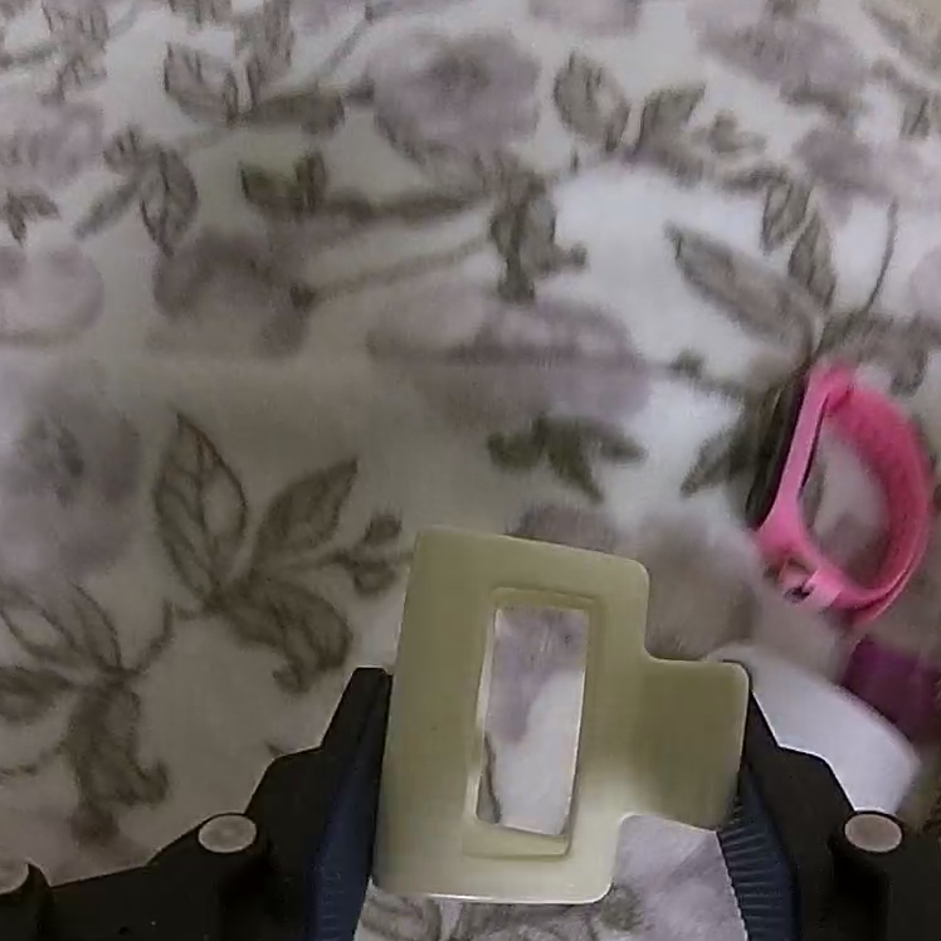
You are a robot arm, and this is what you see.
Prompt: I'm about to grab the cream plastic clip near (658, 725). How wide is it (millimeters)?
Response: 47mm

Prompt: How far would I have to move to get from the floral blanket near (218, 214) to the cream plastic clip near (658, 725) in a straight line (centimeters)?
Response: 20.8cm

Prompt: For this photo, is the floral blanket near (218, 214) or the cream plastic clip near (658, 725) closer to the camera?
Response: The cream plastic clip

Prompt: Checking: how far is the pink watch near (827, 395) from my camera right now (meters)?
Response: 0.197m

